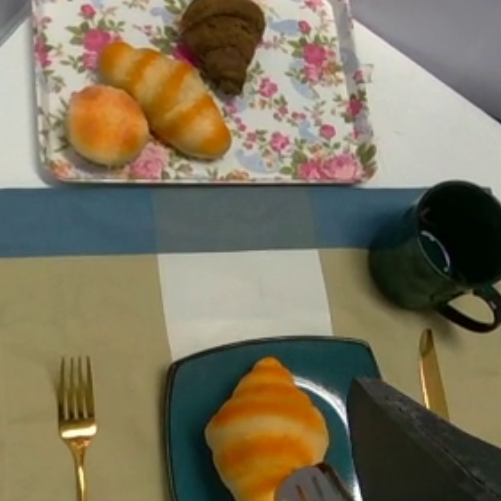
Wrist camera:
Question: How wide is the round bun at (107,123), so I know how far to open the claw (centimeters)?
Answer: About 6.3 cm.

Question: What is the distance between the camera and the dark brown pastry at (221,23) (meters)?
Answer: It's roughly 0.584 m from the lens.

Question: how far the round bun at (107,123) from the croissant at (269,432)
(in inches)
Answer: Looks like 10.5 in.

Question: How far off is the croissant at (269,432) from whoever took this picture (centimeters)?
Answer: Looks like 46.8 cm.

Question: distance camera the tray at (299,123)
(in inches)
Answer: It's roughly 24.7 in from the lens.

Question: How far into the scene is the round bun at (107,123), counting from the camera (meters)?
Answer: It's about 0.544 m away.

